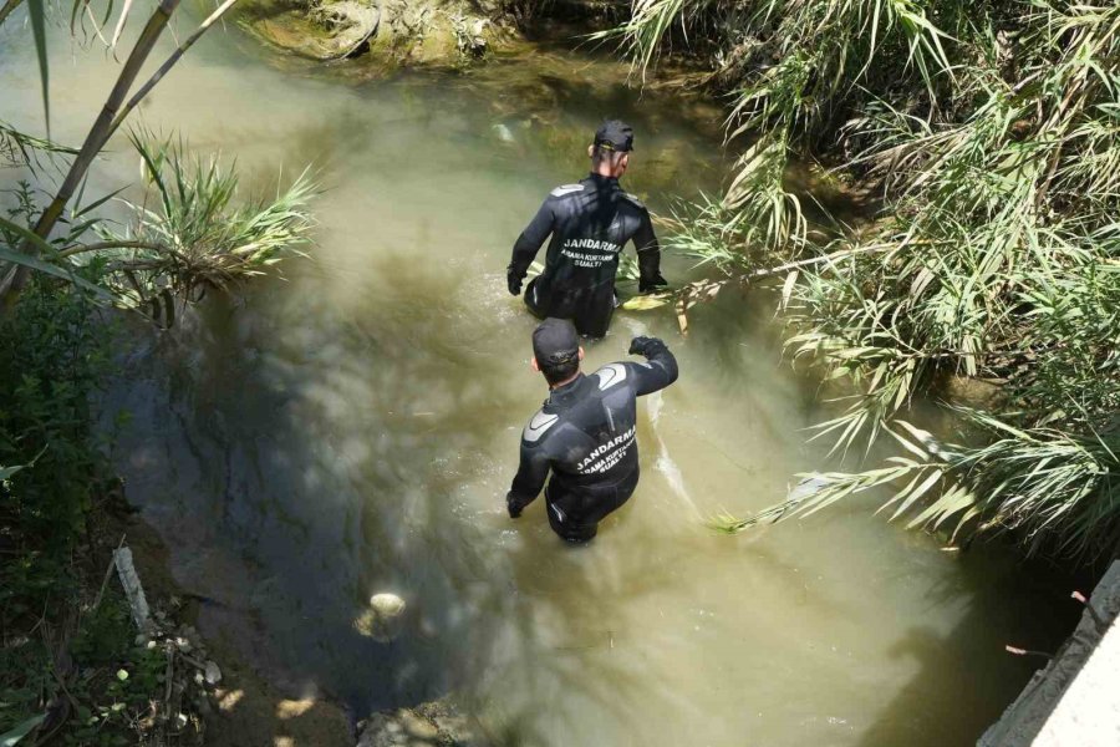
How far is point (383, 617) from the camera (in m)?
3.695
